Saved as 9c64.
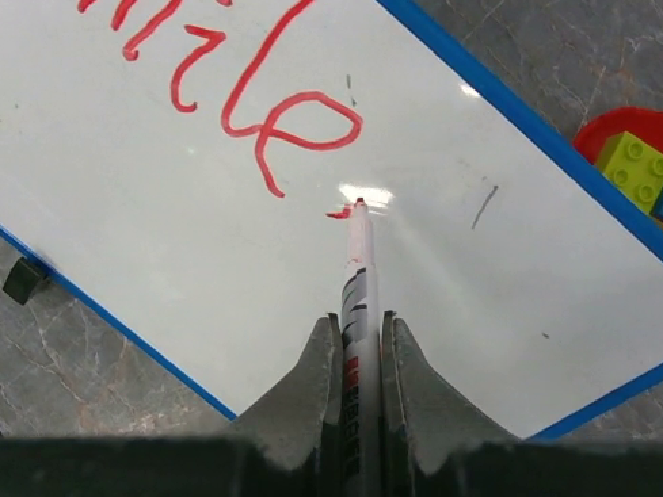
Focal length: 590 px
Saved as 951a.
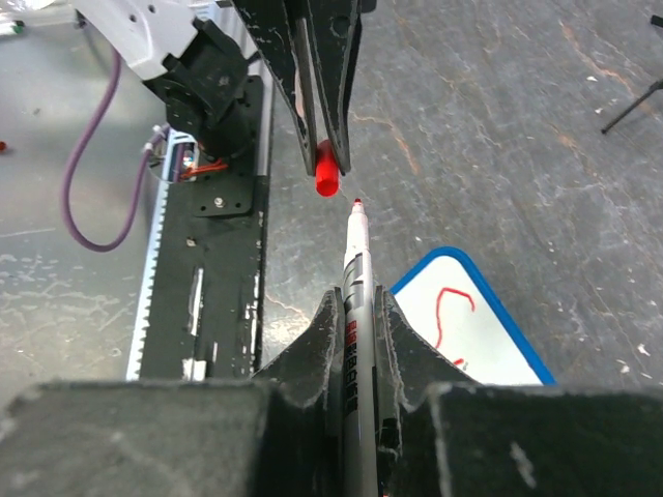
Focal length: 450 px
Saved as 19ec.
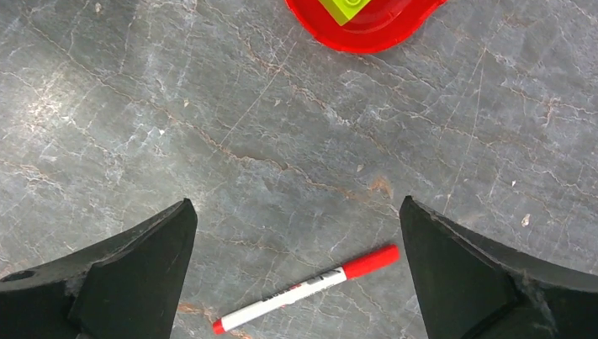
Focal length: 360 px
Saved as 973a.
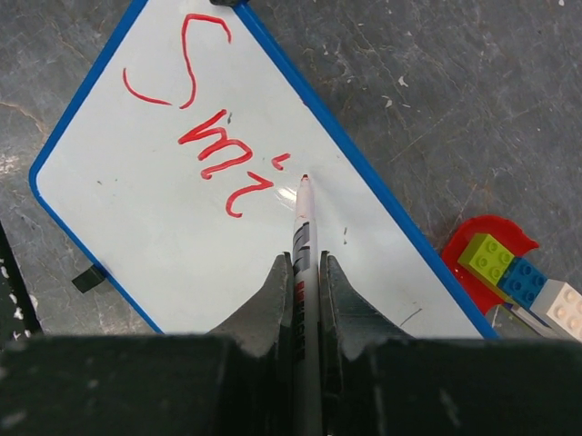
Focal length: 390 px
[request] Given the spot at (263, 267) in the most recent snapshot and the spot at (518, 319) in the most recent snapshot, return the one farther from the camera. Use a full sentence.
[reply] Of the spot at (263, 267) in the most recent snapshot and the spot at (518, 319) in the most recent snapshot, the more distant from the viewpoint is the spot at (518, 319) in the most recent snapshot.
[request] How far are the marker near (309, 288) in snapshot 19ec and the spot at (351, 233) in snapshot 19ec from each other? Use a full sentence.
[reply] Taking depth into account, the marker near (309, 288) in snapshot 19ec and the spot at (351, 233) in snapshot 19ec are 0.049 m apart.
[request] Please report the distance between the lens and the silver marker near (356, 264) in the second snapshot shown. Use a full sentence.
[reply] The distance from the camera to the silver marker near (356, 264) in the second snapshot shown is 0.158 m.
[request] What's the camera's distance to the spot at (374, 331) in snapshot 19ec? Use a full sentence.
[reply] From the lens, the spot at (374, 331) in snapshot 19ec is about 0.281 m away.
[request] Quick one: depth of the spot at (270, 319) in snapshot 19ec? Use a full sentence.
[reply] From the lens, the spot at (270, 319) in snapshot 19ec is about 0.266 m away.
